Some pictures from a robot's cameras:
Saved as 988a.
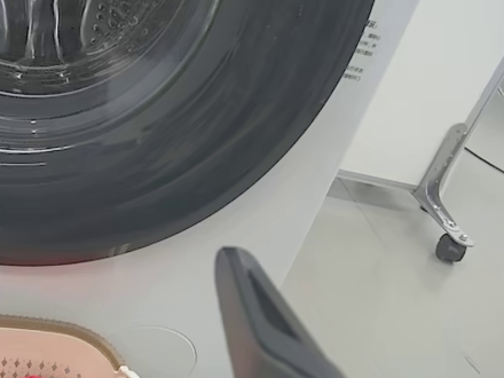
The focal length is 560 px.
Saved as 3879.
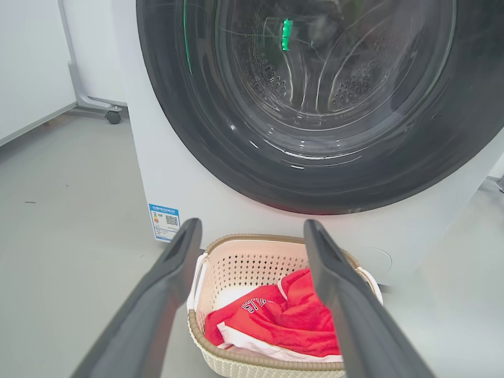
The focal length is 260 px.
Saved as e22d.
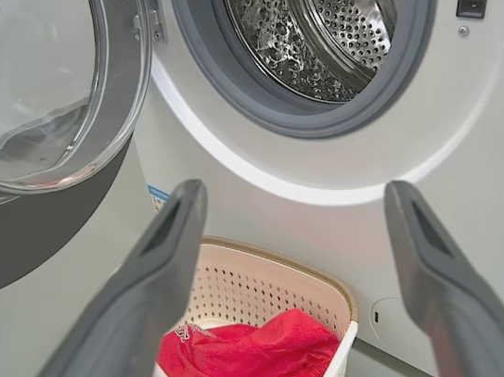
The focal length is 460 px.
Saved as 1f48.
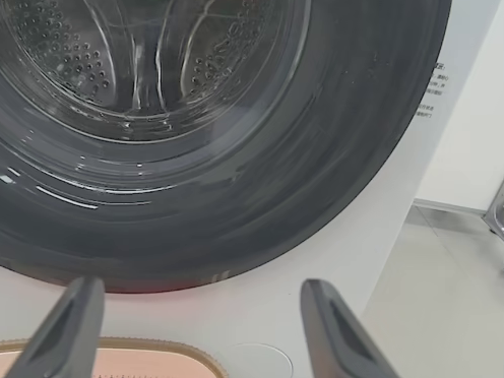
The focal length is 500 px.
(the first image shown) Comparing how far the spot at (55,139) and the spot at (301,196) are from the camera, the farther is the spot at (301,196).
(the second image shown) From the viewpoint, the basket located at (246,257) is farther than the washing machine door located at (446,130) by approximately 15.8 cm.
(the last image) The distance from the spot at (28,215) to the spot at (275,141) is 19.5 cm.
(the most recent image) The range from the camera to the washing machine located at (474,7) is 36.5 cm.
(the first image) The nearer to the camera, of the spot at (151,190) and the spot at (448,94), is the spot at (151,190).
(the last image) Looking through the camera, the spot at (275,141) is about 36.4 cm away.
